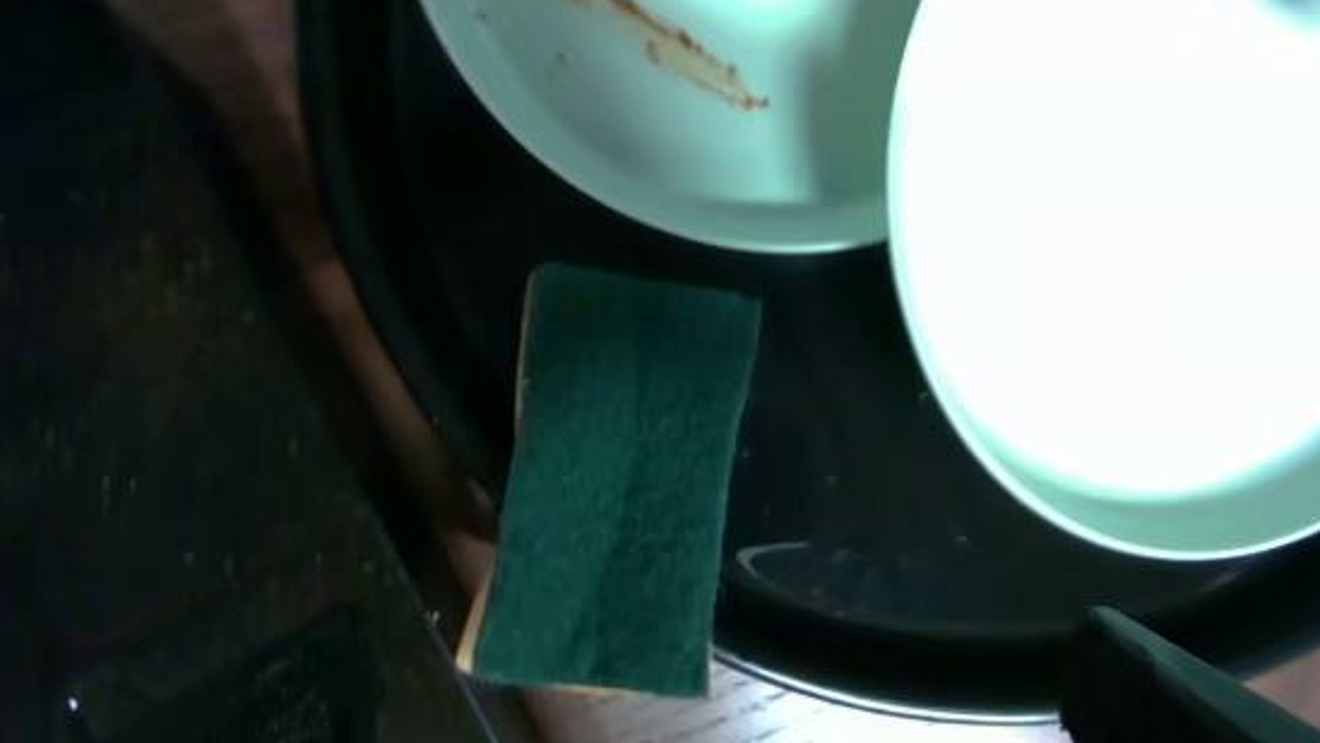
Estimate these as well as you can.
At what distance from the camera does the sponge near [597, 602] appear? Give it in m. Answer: It's 0.161m away.
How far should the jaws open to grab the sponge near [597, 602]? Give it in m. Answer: The sponge near [597, 602]: about 0.046m.
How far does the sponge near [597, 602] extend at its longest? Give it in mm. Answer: About 86mm, I think.
